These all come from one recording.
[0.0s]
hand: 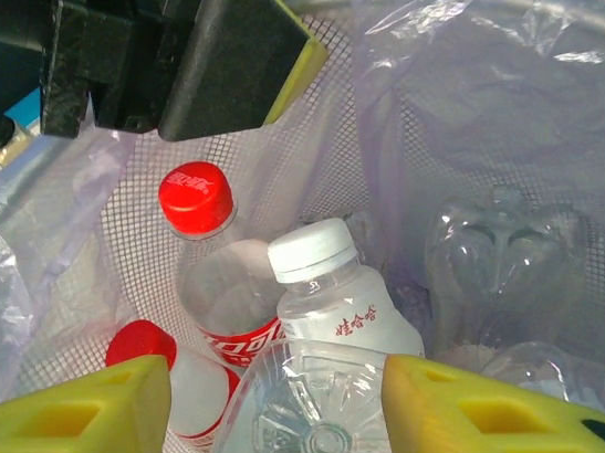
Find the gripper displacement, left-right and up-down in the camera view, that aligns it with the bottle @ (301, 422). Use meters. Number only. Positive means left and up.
(-0.012, -0.088)

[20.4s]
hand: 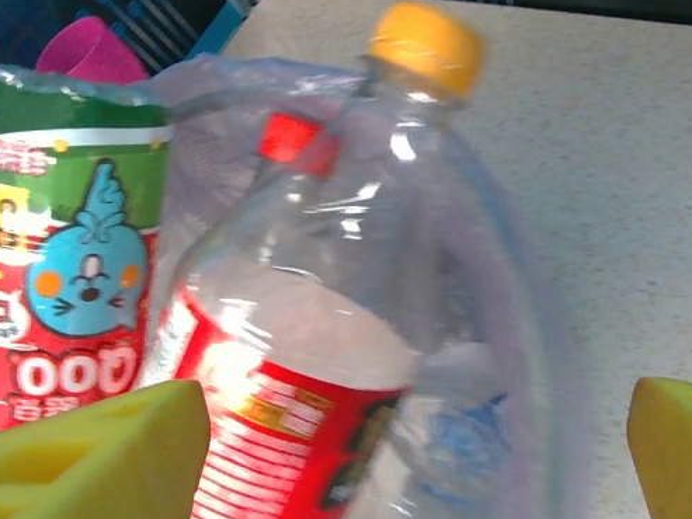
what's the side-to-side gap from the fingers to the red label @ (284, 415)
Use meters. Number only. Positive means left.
0.030

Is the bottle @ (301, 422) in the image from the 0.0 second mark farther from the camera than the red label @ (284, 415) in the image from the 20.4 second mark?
Yes.

